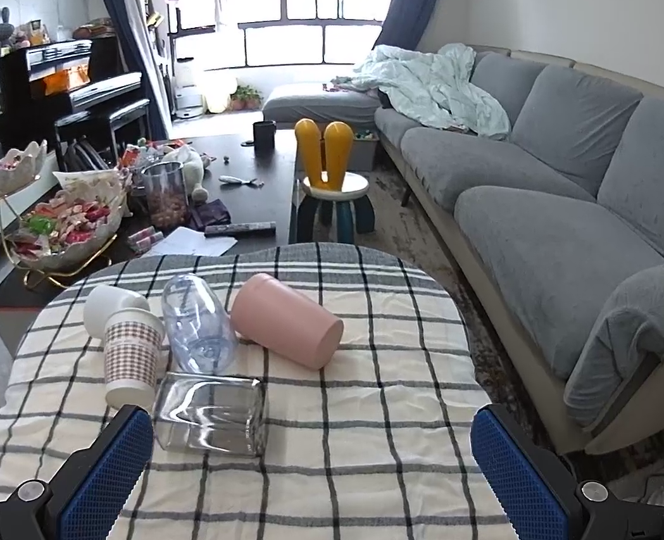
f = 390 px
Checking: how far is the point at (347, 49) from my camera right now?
418.1 centimeters

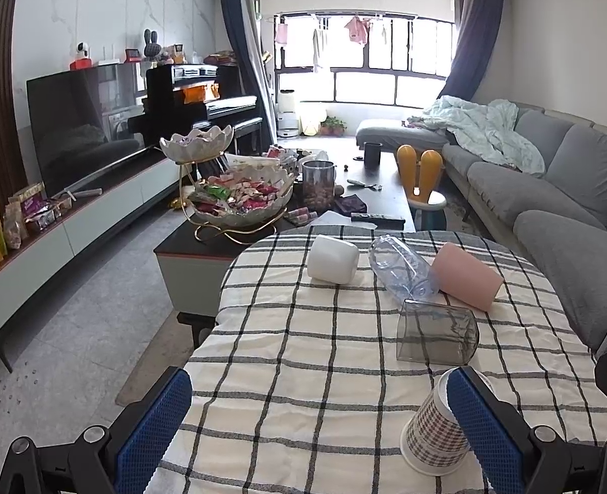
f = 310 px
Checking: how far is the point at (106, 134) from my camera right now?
173.2 centimeters

